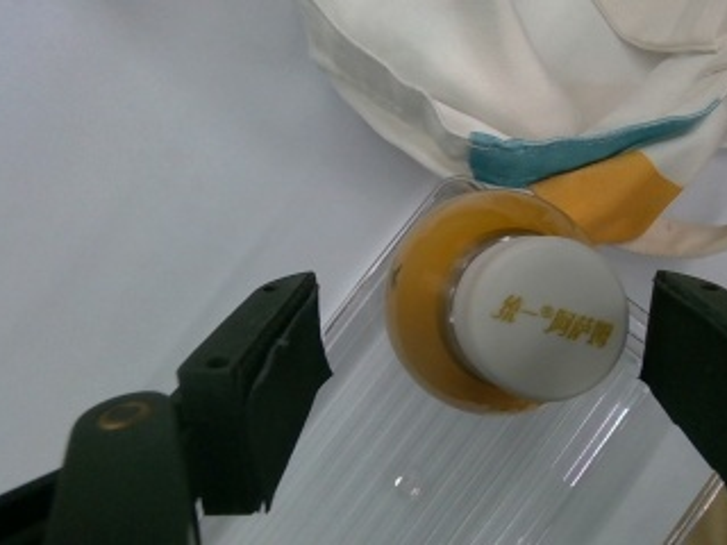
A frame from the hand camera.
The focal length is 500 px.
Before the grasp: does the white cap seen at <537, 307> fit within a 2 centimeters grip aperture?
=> no
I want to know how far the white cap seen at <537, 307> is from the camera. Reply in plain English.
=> Along the camera's viewing axis, the white cap seen at <537, 307> is 8.4 centimeters out.
